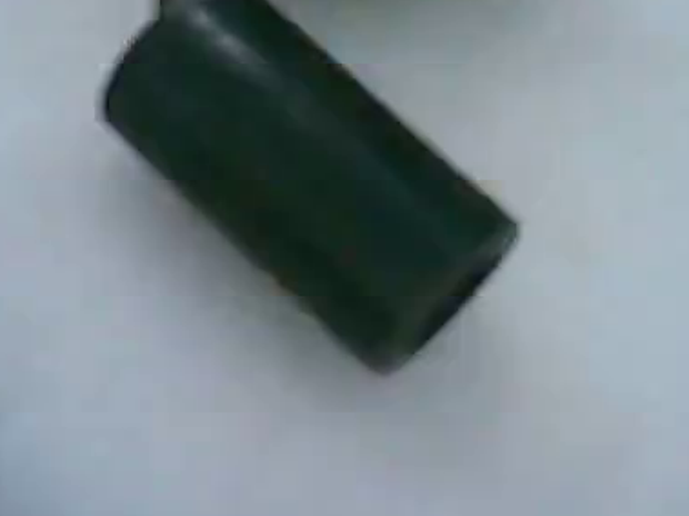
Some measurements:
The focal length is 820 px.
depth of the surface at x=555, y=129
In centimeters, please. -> 18.3 cm or so.
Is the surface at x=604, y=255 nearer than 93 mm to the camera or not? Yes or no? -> no
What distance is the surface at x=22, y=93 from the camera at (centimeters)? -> Somewhere near 18.6 cm.
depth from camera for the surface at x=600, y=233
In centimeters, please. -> I'd say 19.4 cm.
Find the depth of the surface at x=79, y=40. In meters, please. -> 0.180 m from the camera.
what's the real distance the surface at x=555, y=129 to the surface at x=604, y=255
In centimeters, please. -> I'd say 3.4 cm.
